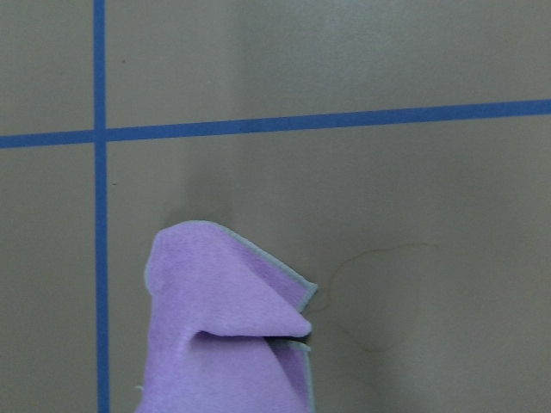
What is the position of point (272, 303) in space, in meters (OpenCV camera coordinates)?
(-0.003, 0.063, 0.254)

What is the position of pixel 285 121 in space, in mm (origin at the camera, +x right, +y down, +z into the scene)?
(7, -62, 293)

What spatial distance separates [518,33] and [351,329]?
0.23 metres

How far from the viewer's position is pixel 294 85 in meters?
0.29

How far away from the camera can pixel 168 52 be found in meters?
0.31

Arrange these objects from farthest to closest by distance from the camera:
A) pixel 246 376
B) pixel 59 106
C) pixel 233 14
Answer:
1. pixel 59 106
2. pixel 233 14
3. pixel 246 376

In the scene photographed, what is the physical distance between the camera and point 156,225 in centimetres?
30.6

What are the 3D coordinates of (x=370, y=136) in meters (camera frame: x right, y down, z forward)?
(0.067, -0.049, 0.283)

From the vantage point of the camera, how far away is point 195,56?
0.30 meters

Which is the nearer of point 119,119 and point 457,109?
point 457,109

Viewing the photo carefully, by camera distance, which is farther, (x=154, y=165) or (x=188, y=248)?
(x=154, y=165)

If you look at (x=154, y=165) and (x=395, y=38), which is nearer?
(x=395, y=38)

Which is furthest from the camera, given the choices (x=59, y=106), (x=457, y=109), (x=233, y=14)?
(x=59, y=106)

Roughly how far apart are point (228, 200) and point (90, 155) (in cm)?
11.9

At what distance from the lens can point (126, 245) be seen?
1.016ft

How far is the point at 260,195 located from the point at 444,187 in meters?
0.13

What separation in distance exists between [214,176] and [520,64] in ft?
0.74

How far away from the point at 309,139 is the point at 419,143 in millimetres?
77

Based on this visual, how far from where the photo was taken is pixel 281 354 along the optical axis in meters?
0.28

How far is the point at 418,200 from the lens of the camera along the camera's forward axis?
0.28 m

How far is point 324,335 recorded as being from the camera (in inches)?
11.21

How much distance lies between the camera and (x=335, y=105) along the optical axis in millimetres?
287

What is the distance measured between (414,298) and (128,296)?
0.697 feet
